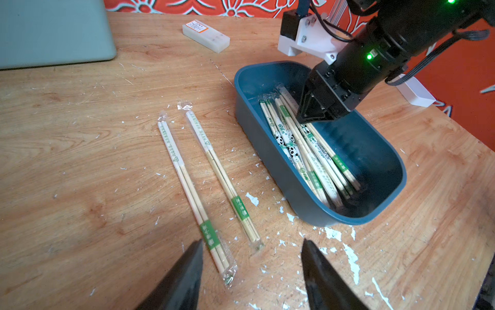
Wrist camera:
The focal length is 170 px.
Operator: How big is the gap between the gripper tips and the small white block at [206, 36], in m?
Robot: 0.412 m
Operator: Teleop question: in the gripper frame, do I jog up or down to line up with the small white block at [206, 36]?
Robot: up
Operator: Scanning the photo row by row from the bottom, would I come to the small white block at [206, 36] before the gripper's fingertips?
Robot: no
